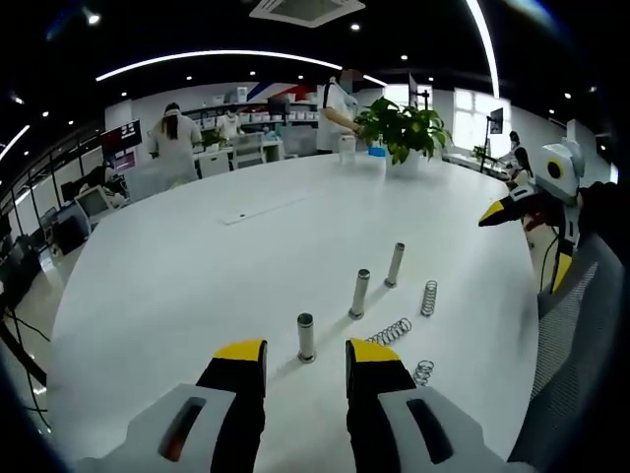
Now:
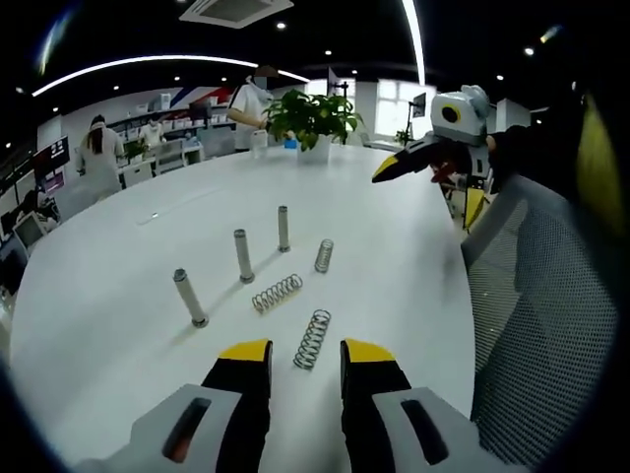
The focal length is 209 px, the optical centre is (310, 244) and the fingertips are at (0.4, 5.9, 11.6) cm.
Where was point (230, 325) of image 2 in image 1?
[337, 364]
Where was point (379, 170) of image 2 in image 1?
[486, 215]
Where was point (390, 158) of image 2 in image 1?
[496, 202]
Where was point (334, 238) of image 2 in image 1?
[437, 278]
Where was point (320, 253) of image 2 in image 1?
[425, 295]
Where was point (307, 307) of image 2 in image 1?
[414, 355]
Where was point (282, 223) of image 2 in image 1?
[396, 260]
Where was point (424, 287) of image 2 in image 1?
[505, 339]
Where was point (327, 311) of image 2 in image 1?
[431, 362]
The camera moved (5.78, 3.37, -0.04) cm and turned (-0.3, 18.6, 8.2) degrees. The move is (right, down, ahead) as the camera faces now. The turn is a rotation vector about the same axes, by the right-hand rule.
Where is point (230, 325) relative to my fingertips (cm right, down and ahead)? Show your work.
Match in image 1: (337, 364)
Lens distortion: too large to triangulate
Estimated depth ≈ 16.6 cm
Right of the camera ≈ -7.1 cm
Down from the camera ≈ 7.2 cm
From the fingertips = (right, down, depth) - fingertips = (-7.1, 7.2, 16.6) - (0.4, 5.9, 11.6) = (-7.5, 1.3, 5.0) cm
Would the fingertips close on that exact spot? no
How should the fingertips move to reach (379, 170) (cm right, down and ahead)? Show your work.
Match in image 1: (486, 215)
Lens distortion: too large to triangulate
Estimated depth ≈ 26.6 cm
Right of the camera ≈ 9.6 cm
Down from the camera ≈ -10.3 cm
From the fingertips = (right, down, depth) - fingertips = (9.6, -10.3, 26.6) - (0.4, 5.9, 11.6) = (9.2, -16.2, 15.0) cm
Would the fingertips close on that exact spot? no
